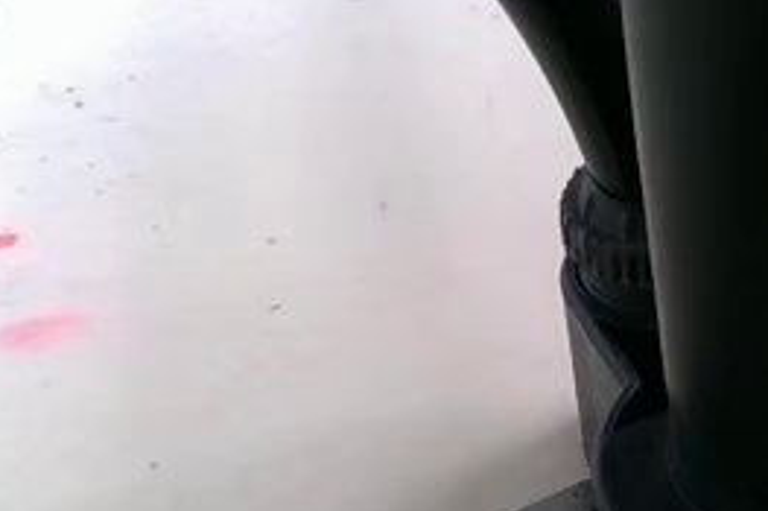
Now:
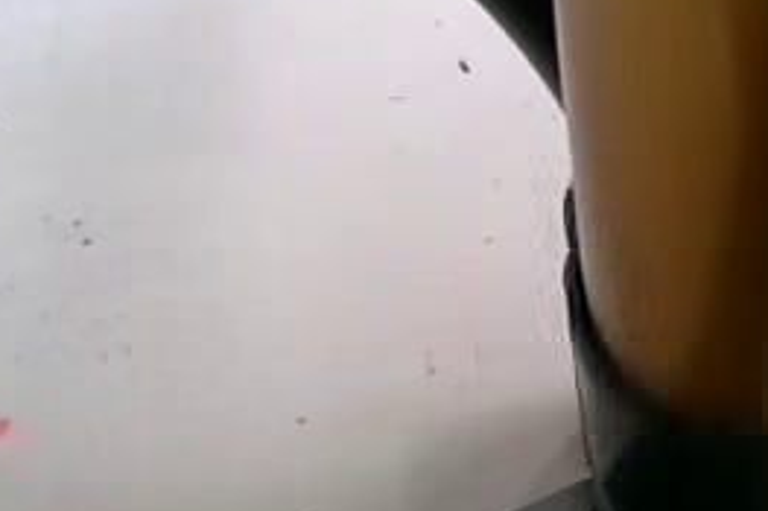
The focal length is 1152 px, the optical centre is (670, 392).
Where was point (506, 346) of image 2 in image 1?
[448, 185]
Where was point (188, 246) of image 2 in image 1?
[171, 108]
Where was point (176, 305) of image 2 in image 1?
[161, 152]
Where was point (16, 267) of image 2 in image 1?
[18, 121]
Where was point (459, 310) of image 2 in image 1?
[409, 160]
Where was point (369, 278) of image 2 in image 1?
[330, 135]
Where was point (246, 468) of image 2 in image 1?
[223, 270]
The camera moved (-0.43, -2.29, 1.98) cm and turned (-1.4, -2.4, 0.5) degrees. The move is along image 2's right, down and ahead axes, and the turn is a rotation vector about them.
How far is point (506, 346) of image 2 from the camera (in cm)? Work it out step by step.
Match in image 1: (448, 185)
Lens distortion: small
With the camera's turn undone = (448, 185) rotated by (1.4, 2.4, -0.5) degrees = (495, 159)
Parallax in y = 159 - 346 = -187 px
Pixels from centre = 159 - 392 = -233 px
Depth = (focal length * move down - pixels from centre * move ahead) / parallax = (1152 * (-2.29) - (-233) * 1.98) / (-187) = (-2638.08 - (-461.34)) / (-187) = -2176.74 / (-187) = 11.6 cm
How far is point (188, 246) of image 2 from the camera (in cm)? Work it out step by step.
Match in image 1: (171, 108)
Lens distortion: small
With the camera's turn undone = (171, 108) rotated by (1.4, 2.4, -0.5) degrees = (222, 87)
Parallax in y = 87 - 246 = -159 px
Pixels from centre = 87 - 392 = -305 px
Depth = (focal length * move down - pixels from centre * move ahead) / parallax = (1152 * (-2.29) - (-305) * 1.98) / (-159) = (-2638.08 - (-603.9)) / (-159) = -2034.18 / (-159) = 12.8 cm
